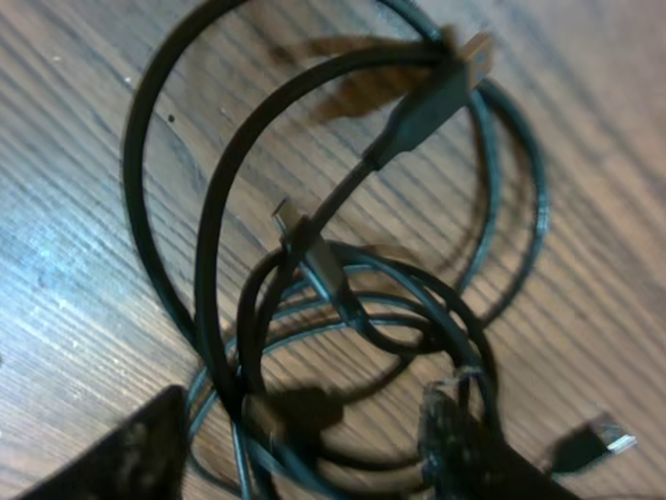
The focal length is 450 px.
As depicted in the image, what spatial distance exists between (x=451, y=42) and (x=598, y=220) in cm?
9.5

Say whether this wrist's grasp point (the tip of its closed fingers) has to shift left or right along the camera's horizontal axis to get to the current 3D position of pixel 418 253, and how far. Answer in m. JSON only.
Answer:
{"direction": "right", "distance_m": 0.039}

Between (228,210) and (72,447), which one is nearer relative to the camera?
(228,210)

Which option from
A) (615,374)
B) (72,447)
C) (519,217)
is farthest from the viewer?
(615,374)

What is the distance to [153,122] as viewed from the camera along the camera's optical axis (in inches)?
5.42

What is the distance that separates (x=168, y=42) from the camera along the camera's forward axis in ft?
0.419

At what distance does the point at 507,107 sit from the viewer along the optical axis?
0.498 ft

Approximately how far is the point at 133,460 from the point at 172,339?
0.397ft

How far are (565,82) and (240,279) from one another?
0.132 metres

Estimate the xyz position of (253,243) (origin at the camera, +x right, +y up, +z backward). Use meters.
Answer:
(-0.029, 0.002, -0.163)

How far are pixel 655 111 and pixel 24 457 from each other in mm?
295

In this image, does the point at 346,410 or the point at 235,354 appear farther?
the point at 346,410

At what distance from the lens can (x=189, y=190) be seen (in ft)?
0.492

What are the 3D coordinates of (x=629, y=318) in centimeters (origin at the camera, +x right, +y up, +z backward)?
(13.5, -3.1, -21.1)

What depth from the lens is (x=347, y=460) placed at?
23.1 cm

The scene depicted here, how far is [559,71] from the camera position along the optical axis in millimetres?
150

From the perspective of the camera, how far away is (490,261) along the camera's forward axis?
0.602 feet

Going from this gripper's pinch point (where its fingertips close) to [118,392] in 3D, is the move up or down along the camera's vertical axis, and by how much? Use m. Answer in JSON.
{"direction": "down", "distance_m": 0.027}

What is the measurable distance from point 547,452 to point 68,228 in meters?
0.262

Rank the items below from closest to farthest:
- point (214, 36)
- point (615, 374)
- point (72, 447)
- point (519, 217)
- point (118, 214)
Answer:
point (214, 36)
point (118, 214)
point (519, 217)
point (72, 447)
point (615, 374)

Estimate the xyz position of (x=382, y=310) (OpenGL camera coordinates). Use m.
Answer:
(0.020, -0.024, -0.183)

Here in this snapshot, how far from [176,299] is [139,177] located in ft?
0.162

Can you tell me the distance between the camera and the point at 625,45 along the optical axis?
0.150 metres

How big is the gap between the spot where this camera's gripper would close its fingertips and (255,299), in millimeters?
74

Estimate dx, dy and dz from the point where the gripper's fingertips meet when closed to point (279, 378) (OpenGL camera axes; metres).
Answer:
(-0.018, -0.023, -0.102)

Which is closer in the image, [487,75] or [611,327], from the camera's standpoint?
[487,75]

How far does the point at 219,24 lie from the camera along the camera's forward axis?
128 millimetres
